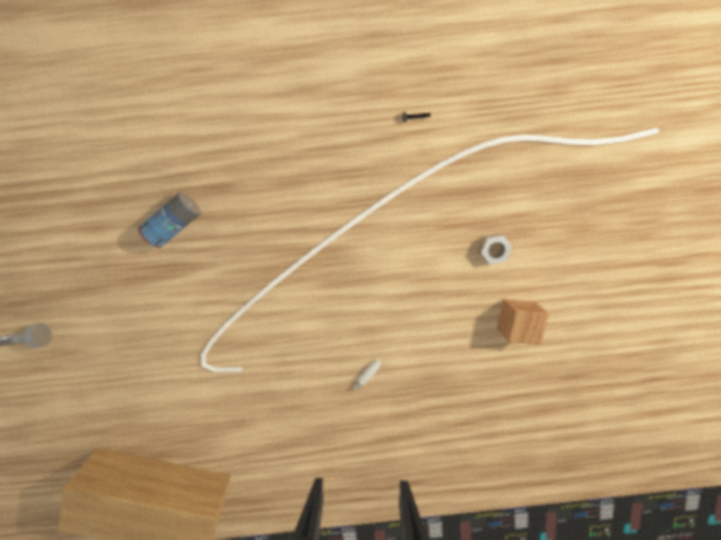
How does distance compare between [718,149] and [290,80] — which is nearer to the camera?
[290,80]

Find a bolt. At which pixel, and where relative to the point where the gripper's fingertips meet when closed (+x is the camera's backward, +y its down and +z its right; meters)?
(414, 116), offset (-0.217, -0.210, 0.047)

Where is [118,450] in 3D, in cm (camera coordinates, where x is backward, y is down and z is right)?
(-44.9, 20.3, -27.0)

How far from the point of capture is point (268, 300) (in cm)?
40.3

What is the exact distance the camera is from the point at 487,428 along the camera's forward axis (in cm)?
45.4

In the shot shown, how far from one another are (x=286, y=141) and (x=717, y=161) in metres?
0.40

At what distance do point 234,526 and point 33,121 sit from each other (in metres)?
0.48

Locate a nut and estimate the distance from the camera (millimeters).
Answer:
(500, 253), 389 millimeters

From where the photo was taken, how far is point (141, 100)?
0.35m

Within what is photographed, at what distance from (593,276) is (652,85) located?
0.589 feet

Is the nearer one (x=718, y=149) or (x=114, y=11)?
(x=114, y=11)

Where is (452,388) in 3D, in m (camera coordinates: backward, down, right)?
(-0.438, 0.130, 0.101)

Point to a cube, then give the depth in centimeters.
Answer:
[523,321], 38.1 centimeters

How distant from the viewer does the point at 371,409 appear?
443 mm

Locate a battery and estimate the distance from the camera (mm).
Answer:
(169,220), 352 mm

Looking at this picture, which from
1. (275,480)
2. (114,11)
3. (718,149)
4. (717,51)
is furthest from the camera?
(275,480)

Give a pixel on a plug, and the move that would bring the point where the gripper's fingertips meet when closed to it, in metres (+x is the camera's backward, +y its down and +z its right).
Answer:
(368, 373), offset (-0.284, 0.034, 0.008)

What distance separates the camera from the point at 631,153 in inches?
14.66

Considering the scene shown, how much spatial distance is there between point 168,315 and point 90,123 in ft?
0.62

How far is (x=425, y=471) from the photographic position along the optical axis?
0.47 meters

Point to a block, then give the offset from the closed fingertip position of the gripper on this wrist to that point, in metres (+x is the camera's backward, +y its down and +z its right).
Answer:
(141, 499), offset (-0.268, 0.157, -0.221)

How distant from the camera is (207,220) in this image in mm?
378

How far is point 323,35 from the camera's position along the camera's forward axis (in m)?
0.34
